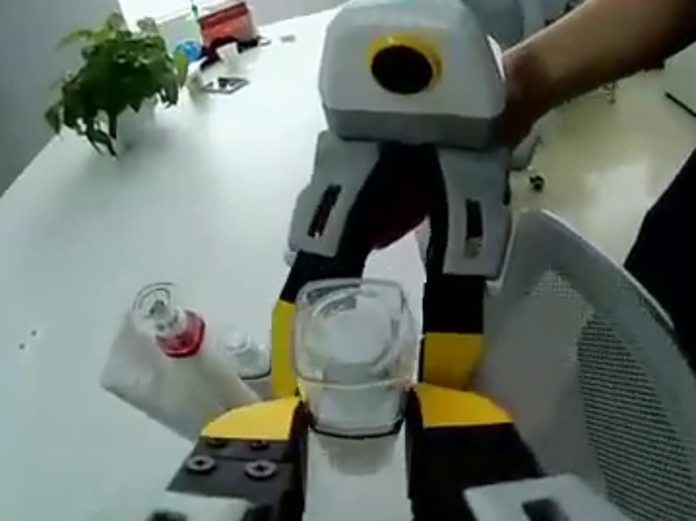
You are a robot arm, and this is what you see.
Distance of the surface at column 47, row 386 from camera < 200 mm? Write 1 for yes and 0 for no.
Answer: 0
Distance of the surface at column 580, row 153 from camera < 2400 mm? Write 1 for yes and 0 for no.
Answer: 1
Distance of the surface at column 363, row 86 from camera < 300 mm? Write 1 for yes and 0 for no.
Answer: 1
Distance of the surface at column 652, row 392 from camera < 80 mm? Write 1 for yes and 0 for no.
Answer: 0
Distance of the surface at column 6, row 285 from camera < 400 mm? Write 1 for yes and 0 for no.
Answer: 0
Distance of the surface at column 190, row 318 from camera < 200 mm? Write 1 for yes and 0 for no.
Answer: 0
